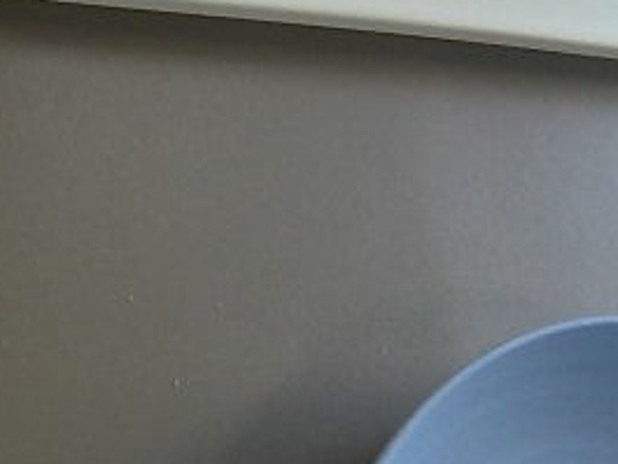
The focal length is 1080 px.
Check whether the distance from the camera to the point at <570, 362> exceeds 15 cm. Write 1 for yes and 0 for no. 1
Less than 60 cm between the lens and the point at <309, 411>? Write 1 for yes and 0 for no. 1
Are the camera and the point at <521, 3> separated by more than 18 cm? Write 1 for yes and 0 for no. 1
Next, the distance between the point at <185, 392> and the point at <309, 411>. approx 3.3 cm
